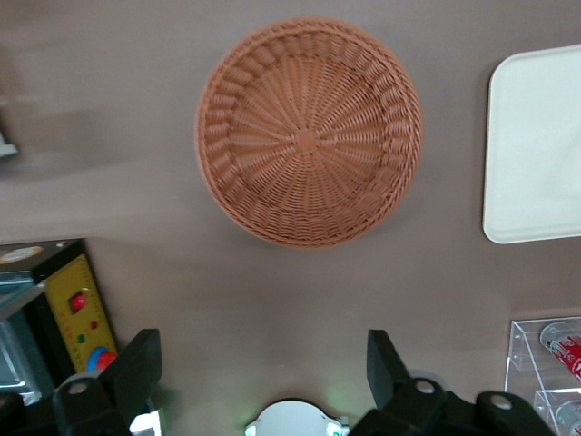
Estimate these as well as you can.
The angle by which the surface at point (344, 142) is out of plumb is 88 deg.
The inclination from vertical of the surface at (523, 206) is 89 deg.
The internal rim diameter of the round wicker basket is 274 millimeters.
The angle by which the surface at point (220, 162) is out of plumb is 29 deg.
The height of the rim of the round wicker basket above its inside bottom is 51 millimeters.
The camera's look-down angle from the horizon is 71 deg.
